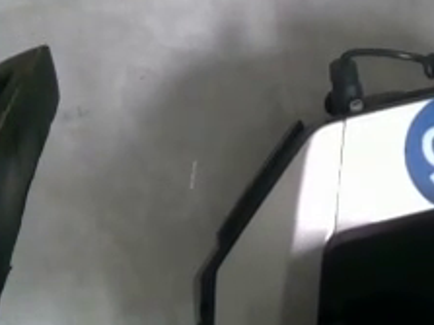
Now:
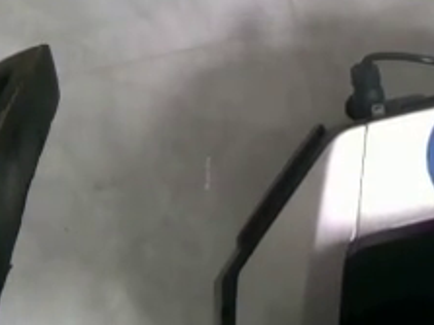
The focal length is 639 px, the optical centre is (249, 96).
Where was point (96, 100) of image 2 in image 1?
[64, 31]
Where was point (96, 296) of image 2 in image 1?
[66, 228]
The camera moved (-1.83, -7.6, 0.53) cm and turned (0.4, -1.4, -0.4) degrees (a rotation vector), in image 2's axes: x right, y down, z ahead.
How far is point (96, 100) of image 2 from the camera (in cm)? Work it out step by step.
In image 1: (64, 31)
Lens distortion: small
Corrected for the turn = (64, 31) rotated by (-0.4, 1.4, 0.4) degrees = (81, 35)
Parallax in y = 35 - 100 = -65 px
Pixels from centre = 35 - 96 = -61 px
Depth = (focal length * move down - pixels from centre * move ahead) / parallax = (639 * (-7.6) - (-61) * 0.53) / (-65) = (-4856.4 - (-32.33)) / (-65) = -4824.07 / (-65) = 74.2 cm
